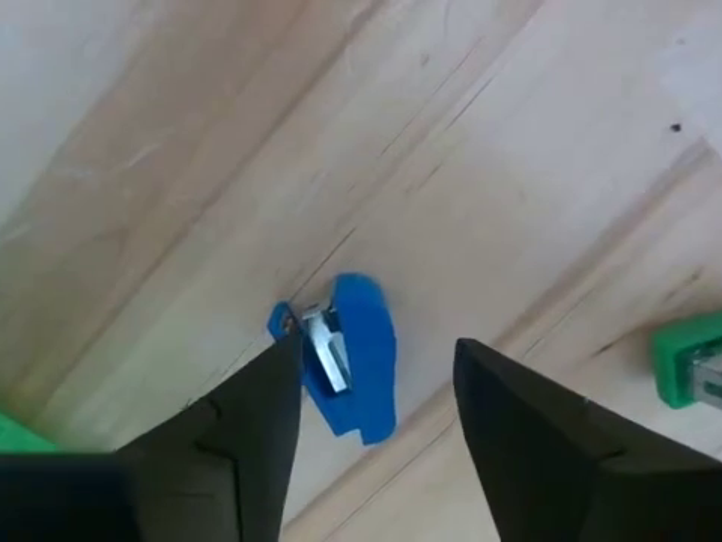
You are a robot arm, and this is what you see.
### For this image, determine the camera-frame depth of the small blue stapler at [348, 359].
11.2 cm from the camera.

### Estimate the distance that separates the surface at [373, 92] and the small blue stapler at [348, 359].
I'd say 6.0 cm.

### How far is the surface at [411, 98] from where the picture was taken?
Maybe 11.1 cm.

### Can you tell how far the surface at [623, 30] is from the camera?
That's 11.0 cm.

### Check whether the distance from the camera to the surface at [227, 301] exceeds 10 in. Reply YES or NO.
NO

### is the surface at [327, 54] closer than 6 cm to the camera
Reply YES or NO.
NO

